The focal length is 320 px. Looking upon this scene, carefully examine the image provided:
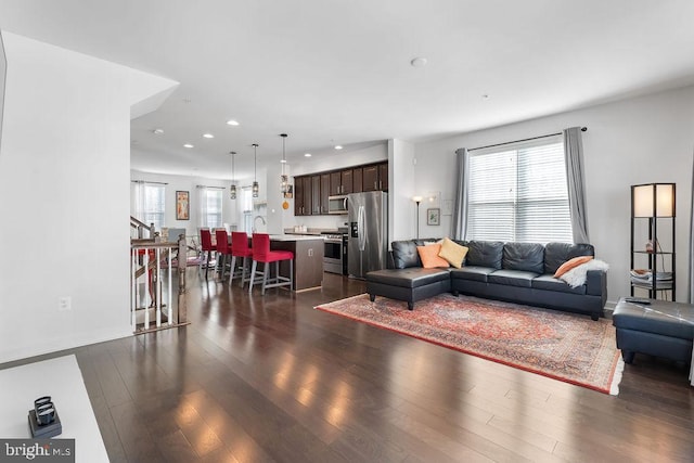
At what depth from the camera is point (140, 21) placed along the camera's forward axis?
2.51 metres

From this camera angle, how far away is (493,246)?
5148 millimetres

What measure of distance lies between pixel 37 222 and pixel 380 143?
5.33m

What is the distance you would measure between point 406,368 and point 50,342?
3.12 meters

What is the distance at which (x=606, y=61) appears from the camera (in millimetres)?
3148

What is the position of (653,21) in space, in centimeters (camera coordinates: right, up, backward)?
(238, 164, -251)

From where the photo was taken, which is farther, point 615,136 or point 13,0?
point 615,136

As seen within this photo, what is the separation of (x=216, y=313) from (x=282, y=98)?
9.42ft

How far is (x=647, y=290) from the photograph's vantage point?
397cm

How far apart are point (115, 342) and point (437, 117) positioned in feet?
16.0

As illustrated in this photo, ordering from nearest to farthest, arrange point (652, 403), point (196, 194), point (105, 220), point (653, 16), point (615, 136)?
point (652, 403) < point (653, 16) < point (105, 220) < point (615, 136) < point (196, 194)

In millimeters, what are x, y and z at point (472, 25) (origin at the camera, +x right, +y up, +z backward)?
(1002, 1649, -2588)

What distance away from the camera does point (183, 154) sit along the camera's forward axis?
743cm

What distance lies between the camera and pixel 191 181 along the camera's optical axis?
10.7 metres

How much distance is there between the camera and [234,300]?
15.8 ft

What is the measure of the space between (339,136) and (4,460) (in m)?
5.46

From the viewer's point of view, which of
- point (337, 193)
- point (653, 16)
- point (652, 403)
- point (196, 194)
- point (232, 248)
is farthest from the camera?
point (196, 194)

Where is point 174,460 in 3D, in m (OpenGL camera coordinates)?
(-0.84, -1.11, -1.57)

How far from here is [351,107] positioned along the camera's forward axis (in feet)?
14.7

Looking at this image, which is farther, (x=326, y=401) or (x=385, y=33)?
(x=385, y=33)

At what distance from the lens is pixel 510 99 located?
4.14 meters

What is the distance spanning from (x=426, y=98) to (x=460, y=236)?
2.60m
